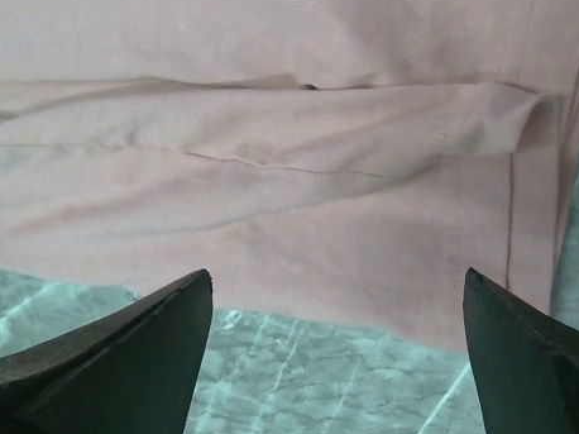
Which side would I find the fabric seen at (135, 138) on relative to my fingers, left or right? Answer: Left
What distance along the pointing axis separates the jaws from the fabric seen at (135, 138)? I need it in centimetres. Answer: Roughly 10 cm
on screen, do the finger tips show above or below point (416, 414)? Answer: Above
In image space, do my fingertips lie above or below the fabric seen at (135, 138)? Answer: Below
